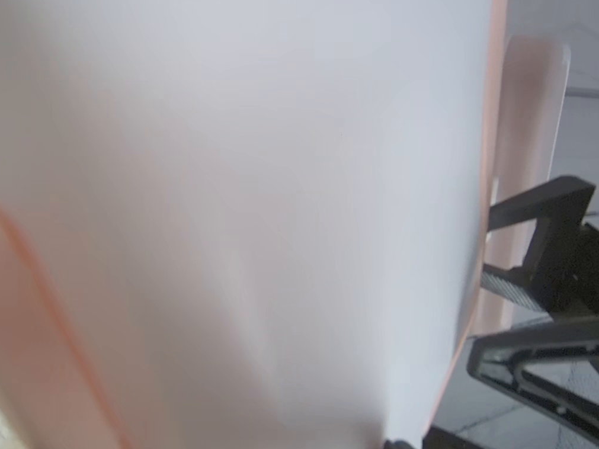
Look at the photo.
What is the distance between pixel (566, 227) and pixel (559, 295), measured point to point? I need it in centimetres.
Estimated: 3.4 cm.
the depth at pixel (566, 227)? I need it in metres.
0.214 m or so.
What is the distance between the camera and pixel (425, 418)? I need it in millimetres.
Depth: 132 mm.
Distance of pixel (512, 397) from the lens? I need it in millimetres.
About 149 mm from the camera.
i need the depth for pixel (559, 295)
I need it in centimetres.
22.7 cm from the camera.
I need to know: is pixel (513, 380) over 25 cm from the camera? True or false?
false
